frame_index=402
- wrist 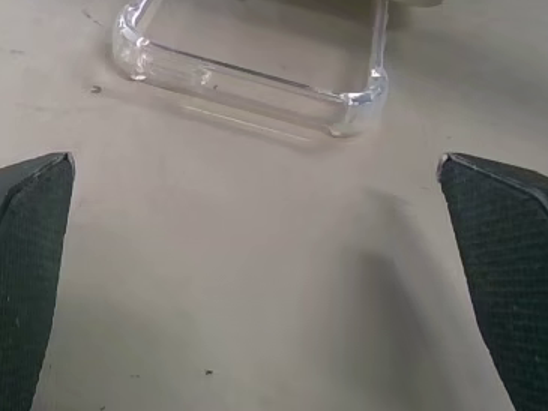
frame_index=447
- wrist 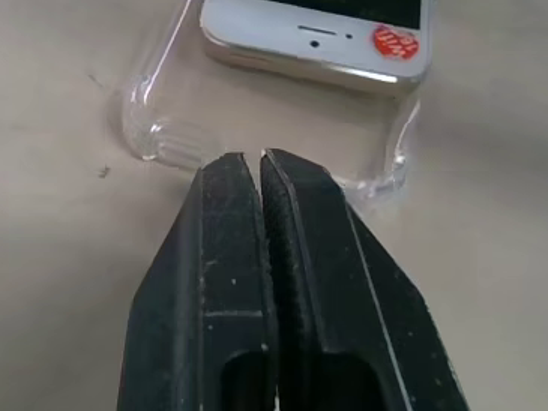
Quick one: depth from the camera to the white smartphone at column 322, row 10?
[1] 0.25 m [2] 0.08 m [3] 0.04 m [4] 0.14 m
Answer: 4
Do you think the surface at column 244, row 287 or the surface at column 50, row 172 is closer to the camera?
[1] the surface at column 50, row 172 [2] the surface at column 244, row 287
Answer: 2
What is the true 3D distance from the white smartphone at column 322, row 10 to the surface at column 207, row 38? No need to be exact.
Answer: 0.03 m.
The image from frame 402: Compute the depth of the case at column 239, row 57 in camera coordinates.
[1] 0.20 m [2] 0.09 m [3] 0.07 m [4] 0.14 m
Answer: 4
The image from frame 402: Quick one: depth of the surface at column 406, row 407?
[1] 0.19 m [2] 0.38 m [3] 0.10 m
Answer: 3
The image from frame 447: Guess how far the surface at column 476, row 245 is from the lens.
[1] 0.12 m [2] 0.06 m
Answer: 1
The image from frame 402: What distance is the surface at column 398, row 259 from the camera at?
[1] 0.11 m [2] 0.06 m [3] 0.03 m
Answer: 1
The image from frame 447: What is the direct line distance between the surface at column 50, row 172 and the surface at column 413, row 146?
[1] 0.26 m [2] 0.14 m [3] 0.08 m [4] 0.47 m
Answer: 3
